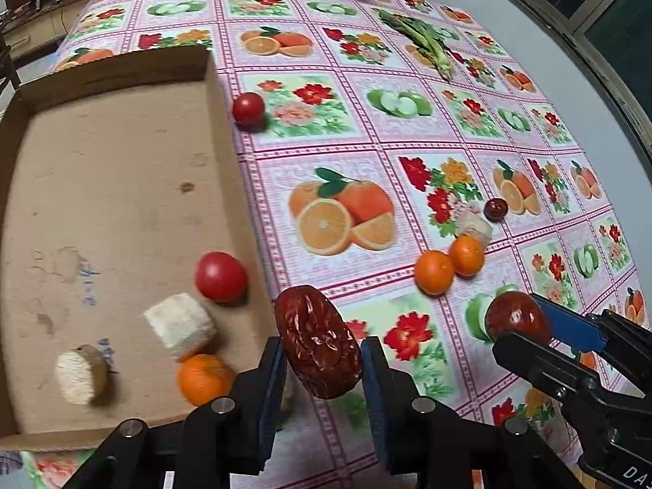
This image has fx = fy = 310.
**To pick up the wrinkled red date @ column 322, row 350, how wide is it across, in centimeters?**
I'd put it at 2.5 centimeters.

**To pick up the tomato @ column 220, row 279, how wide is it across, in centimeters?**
I'd put it at 3.2 centimeters.

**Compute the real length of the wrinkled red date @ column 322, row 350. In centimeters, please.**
close to 4.5 centimeters

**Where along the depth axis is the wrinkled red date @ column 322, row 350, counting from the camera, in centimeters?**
The wrinkled red date @ column 322, row 350 sits about 10.9 centimeters away.

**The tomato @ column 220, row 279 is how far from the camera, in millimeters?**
Depth: 177 millimeters.

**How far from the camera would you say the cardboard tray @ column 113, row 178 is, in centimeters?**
It's about 19.4 centimeters away.

